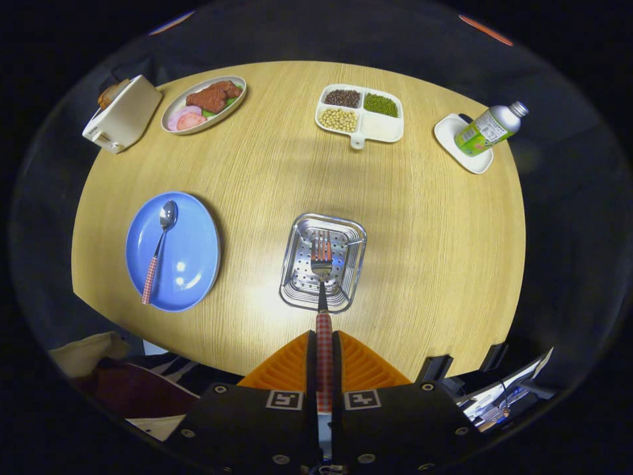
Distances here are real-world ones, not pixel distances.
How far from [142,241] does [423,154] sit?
20.39 inches

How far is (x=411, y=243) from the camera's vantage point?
29.9cm

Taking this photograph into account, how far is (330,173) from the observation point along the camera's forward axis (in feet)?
1.026

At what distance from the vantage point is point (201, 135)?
323 mm

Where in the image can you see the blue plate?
[194, 254]

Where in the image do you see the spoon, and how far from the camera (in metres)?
(168, 214), 0.287 metres

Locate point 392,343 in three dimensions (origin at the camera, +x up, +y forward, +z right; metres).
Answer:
(-0.182, 0.274, 0.114)

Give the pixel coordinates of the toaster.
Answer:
[121,115]

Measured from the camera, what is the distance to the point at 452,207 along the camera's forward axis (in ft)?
1.001

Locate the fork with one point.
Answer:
[322,264]

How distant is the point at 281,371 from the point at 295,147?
33.5 centimetres

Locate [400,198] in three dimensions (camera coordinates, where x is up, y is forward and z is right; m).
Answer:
(0.068, 0.307, 0.127)

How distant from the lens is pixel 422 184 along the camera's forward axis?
309mm

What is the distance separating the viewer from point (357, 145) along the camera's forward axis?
0.293m

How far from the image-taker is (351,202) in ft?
1.008

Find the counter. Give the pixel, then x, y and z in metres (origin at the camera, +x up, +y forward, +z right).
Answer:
[438, 251], at (-0.022, 0.297, 0.188)

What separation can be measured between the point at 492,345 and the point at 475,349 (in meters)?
0.052

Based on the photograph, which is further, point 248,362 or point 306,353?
point 248,362

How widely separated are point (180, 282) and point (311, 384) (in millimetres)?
302

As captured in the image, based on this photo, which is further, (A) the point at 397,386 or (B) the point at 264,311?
(B) the point at 264,311

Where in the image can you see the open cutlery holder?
(352, 234)

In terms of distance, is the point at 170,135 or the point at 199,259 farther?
the point at 170,135

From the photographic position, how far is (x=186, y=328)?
10.98 inches
